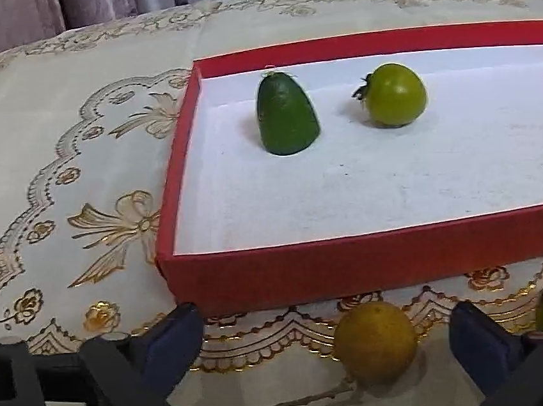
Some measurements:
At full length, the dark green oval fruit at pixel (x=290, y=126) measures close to 4.5 centimeters.
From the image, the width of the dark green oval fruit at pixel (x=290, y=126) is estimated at 3.0 centimeters.
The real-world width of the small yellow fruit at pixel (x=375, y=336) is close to 2.5 centimeters.
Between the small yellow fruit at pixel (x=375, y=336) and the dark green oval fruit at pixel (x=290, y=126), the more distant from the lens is the dark green oval fruit.
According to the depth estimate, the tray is 23.2 centimeters from the camera.
